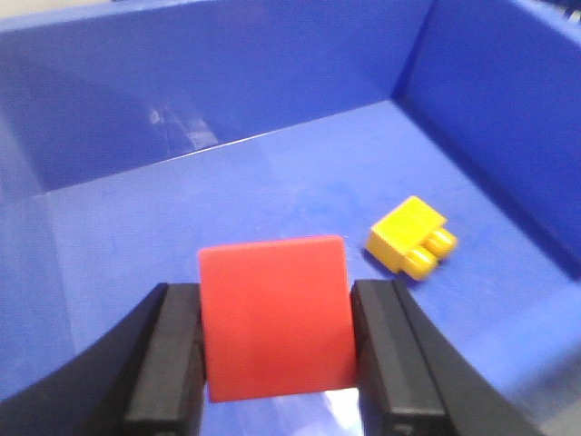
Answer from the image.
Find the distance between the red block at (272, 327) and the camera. 10.2 centimeters.
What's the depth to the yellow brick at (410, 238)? 38.8 centimeters.
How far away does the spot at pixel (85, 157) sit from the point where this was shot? 42.7 centimeters.
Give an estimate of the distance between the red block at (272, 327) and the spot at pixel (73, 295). 32.2 centimeters.
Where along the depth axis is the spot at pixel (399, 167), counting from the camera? 49.3 centimeters.
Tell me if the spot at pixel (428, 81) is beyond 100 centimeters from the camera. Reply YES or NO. NO.
